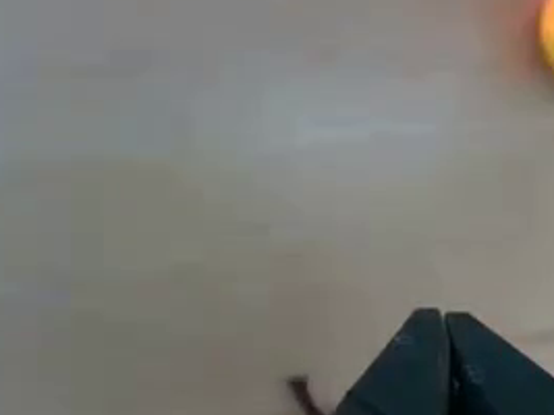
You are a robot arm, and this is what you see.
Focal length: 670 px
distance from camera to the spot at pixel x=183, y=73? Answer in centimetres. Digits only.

11.6

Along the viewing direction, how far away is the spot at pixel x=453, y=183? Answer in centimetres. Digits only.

13.2

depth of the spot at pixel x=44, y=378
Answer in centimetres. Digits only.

11.3

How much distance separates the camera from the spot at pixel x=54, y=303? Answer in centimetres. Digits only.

11.3

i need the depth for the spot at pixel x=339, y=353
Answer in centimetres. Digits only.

12.7

